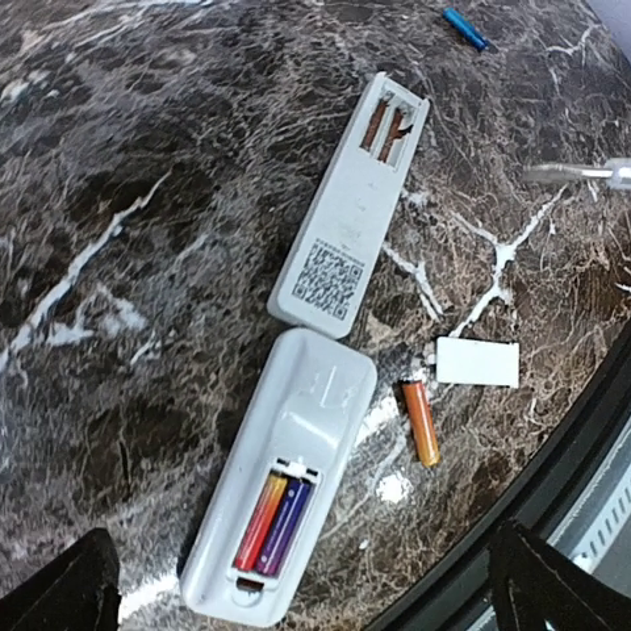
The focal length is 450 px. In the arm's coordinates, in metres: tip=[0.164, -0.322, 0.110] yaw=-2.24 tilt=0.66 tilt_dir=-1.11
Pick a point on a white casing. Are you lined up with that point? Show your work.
White casing: at (310, 401)
Spot straight below the gripper: (240, 487)
Offset right in the picture ≈ 0.029 m
Offset up in the picture ≈ 0.034 m
Picture right, in the arm's axes = (cos(yaw), sin(yaw)) = (cos(-2.24), sin(-2.24)) = (-0.620, -0.784)
Picture up, in the arm's axes = (-sin(yaw), cos(yaw)) = (0.784, -0.620)
Move = offset right × picture right + offset up × picture up = 0.029 × (-0.620, -0.784) + 0.034 × (0.784, -0.620) = (0.009, -0.044) m
Goal = tip + move = (0.164, -0.322) + (0.009, -0.044) = (0.173, -0.366) m
Distance to move = √(0.009² + (-0.044)²) = 0.045 m
Lined up (within 0.02 m)? 0.045 ≥ 0.02, so no
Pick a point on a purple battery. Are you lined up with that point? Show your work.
Purple battery: at (296, 496)
Spot straight below the gripper: (240, 487)
Offset right in the picture ≈ 0.023 m
Offset up in the picture ≈ -0.005 m
Picture right, in the arm's axes = (cos(yaw), sin(yaw)) = (cos(-2.24), sin(-2.24)) = (-0.620, -0.784)
Picture up, in the arm's axes = (-sin(yaw), cos(yaw)) = (0.784, -0.620)
Move = offset right × picture right + offset up × picture up = 0.023 × (-0.620, -0.784) + (-0.005) × (0.784, -0.620) = (-0.018, -0.015) m
Goal = tip + move = (0.164, -0.322) + (-0.018, -0.015) = (0.146, -0.337) m
Distance to move = √((-0.018)² + (-0.015)²) = 0.023 m
Lined up (within 0.02 m)? 0.023 ≥ 0.02, so no
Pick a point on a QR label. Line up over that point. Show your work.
QR label: at (330, 275)
Spot straight below the gripper: (240, 487)
Offset right in the picture ≈ 0.039 m
Offset up in the picture ≈ 0.087 m
Picture right, in the arm's axes = (cos(yaw), sin(yaw)) = (cos(-2.24), sin(-2.24)) = (-0.620, -0.784)
Picture up, in the arm's axes = (-sin(yaw), cos(yaw)) = (0.784, -0.620)
Move = offset right × picture right + offset up × picture up = 0.039 × (-0.620, -0.784) + 0.087 × (0.784, -0.620) = (0.044, -0.085) m
Goal = tip + move = (0.164, -0.322) + (0.044, -0.085) = (0.208, -0.407) m
Distance to move = √(0.044² + (-0.085)²) = 0.096 m
Already lined up (within 0.02 m)? 0.096 ≥ 0.02, so no
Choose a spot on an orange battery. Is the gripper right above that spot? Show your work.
Orange battery: at (413, 388)
Spot straight below the gripper: (240, 487)
Offset right in the picture ≈ 0.086 m
Offset up in the picture ≈ 0.038 m
Picture right, in the arm's axes = (cos(yaw), sin(yaw)) = (cos(-2.24), sin(-2.24)) = (-0.620, -0.784)
Picture up, in the arm's axes = (-sin(yaw), cos(yaw)) = (0.784, -0.620)
Move = offset right × picture right + offset up × picture up = 0.086 × (-0.620, -0.784) + 0.038 × (0.784, -0.620) = (-0.024, -0.091) m
Goal = tip + move = (0.164, -0.322) + (-0.024, -0.091) = (0.140, -0.413) m
Distance to move = √((-0.024)² + (-0.091)²) = 0.094 m
Lined up (within 0.02 m)? 0.094 ≥ 0.02, so no
